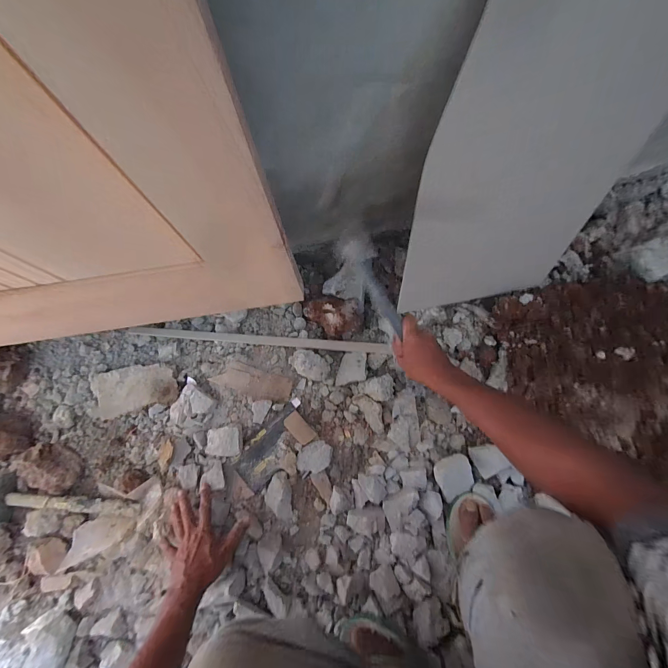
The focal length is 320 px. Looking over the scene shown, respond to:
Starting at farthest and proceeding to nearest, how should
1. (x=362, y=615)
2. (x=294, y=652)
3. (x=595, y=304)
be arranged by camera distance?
(x=595, y=304)
(x=362, y=615)
(x=294, y=652)

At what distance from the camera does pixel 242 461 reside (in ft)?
2.073

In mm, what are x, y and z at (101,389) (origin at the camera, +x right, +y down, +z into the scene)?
(-492, 117, 669)

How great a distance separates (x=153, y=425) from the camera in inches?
26.40

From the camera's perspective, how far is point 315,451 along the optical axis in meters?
0.647

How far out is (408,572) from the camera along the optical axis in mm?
579

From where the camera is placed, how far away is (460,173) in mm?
706

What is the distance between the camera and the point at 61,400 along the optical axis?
0.675 m

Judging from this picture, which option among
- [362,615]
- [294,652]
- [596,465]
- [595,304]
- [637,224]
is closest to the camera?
[596,465]

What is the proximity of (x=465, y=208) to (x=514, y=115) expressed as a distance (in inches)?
7.73

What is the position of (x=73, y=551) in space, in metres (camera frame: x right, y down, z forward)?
(-0.460, 0.385, 0.559)

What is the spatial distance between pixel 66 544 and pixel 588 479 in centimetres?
87.0

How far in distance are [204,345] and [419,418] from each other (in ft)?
1.677

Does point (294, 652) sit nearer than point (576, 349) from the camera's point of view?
Yes

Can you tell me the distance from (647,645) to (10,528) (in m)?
0.936

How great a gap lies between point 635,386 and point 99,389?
108.8 centimetres

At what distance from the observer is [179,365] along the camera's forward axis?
2.307ft

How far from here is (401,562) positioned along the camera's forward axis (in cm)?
58.8

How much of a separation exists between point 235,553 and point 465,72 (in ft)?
3.271

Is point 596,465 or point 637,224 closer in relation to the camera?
point 596,465

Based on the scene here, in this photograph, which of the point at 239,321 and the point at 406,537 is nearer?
the point at 406,537

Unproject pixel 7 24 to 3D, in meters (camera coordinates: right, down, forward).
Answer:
(-0.181, -0.172, 0.176)

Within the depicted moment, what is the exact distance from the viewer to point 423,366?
497 mm
